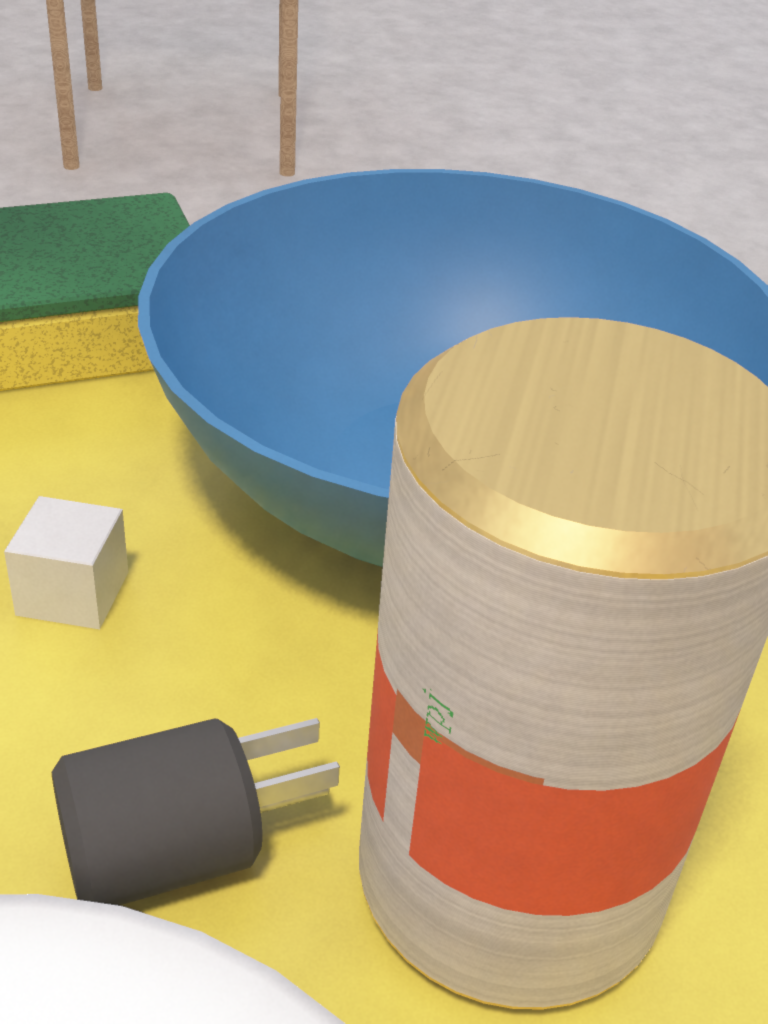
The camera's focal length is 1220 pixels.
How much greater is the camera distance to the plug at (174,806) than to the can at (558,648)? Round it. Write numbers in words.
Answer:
Six centimetres.
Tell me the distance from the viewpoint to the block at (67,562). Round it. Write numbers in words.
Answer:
Thirty centimetres.
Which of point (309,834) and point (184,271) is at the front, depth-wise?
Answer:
Point (309,834).
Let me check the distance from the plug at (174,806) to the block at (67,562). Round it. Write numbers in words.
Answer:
Eight centimetres.
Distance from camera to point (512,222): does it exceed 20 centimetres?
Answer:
Yes.
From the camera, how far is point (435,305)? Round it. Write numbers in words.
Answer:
Forty-one centimetres.
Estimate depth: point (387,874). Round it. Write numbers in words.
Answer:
Twenty-four centimetres.
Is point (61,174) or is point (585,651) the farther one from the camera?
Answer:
Point (61,174).
